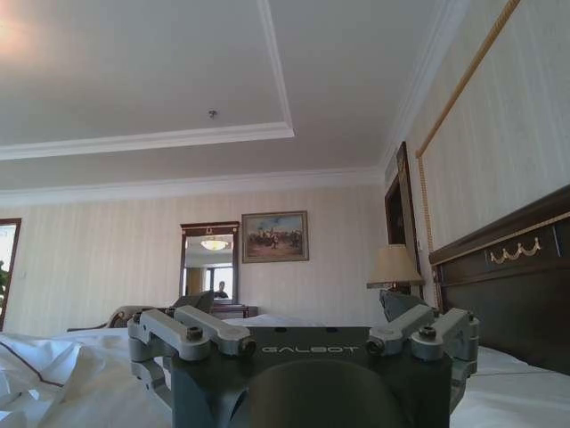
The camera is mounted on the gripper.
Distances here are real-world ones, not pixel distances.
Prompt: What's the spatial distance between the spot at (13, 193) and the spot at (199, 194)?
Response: I get 2.7 m.

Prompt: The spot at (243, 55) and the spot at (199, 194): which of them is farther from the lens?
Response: That's the spot at (199, 194).

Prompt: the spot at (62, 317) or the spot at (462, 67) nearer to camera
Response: That would be the spot at (462, 67).

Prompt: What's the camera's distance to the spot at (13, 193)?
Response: Approximately 4.8 m.

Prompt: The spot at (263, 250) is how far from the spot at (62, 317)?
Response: Somewhere around 2.6 m.

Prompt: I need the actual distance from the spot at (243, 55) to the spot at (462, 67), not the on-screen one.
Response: Somewhere around 1.5 m.

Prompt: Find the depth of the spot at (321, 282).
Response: 4.0 m from the camera.

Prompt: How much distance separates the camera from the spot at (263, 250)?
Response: About 4.2 m from the camera.

